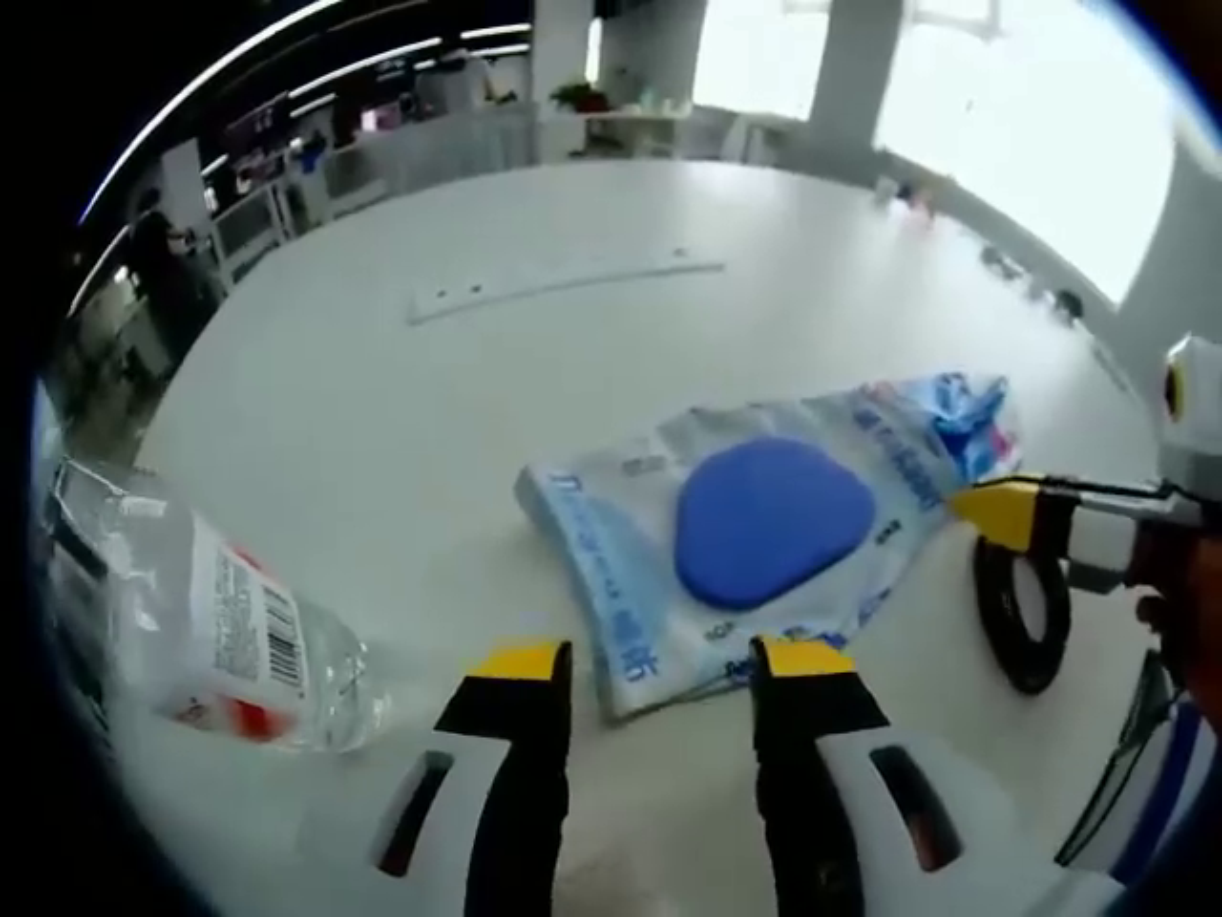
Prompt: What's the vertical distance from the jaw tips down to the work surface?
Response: about 3.6 centimetres

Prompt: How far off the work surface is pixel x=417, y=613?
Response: about 0.0 centimetres

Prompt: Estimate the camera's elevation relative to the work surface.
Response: about 16.6 centimetres

